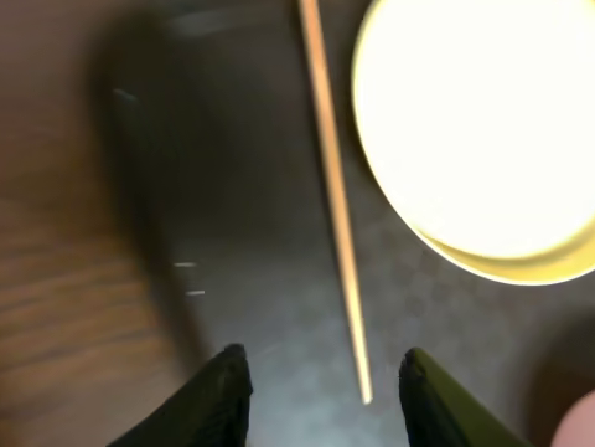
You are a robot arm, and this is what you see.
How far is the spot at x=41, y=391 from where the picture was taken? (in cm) 17.9
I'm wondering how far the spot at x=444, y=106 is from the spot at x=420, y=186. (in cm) 4.9
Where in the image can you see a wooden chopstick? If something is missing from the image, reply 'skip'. x=334, y=212
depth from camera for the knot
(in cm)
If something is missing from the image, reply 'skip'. skip
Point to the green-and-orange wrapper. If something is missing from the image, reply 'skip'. skip
